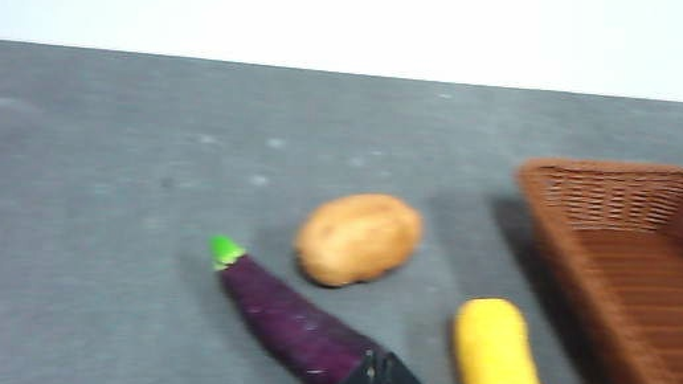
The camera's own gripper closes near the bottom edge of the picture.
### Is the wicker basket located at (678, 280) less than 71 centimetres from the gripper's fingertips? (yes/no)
Yes

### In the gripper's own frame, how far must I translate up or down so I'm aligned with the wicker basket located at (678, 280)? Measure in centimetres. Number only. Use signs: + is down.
12.7

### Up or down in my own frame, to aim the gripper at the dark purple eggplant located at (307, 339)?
down

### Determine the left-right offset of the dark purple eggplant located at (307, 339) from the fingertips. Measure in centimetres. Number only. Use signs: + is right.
-4.1

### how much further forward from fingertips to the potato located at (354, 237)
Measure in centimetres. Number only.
26.9

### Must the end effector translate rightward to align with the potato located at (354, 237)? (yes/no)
No

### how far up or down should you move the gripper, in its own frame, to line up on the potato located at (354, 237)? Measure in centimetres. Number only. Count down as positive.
6.2

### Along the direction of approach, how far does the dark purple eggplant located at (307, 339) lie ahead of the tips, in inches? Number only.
7.4

